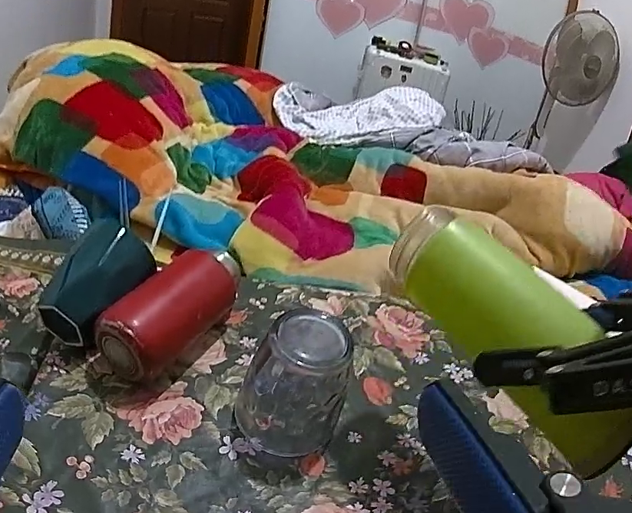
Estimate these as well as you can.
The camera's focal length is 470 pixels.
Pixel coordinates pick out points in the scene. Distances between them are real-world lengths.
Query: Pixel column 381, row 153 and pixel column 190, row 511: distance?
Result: approx. 757 mm
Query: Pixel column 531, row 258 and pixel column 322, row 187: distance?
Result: approx. 388 mm
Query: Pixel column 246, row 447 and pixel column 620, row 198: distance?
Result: approx. 1455 mm
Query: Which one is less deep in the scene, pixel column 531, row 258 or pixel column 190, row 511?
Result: pixel column 190, row 511
